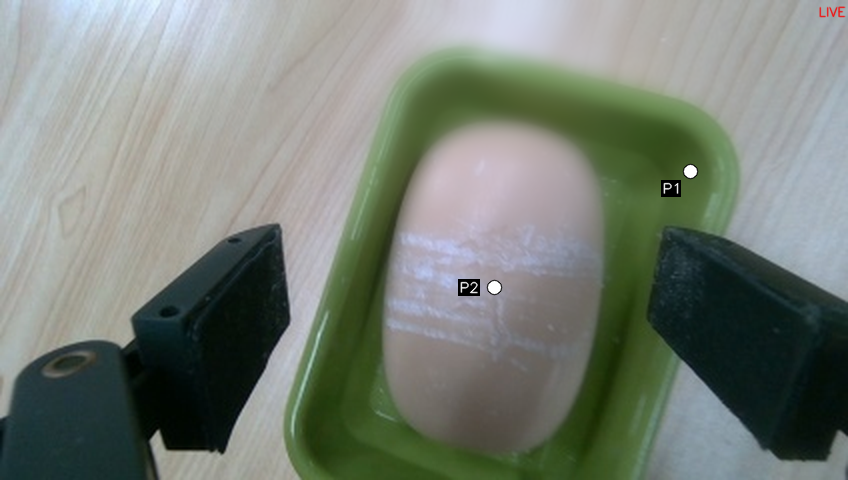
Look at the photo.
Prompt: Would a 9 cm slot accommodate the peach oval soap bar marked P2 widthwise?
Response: yep

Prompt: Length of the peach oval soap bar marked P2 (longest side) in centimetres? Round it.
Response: 9

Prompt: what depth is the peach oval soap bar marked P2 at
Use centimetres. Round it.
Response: 11

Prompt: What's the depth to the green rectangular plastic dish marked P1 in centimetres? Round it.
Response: 12

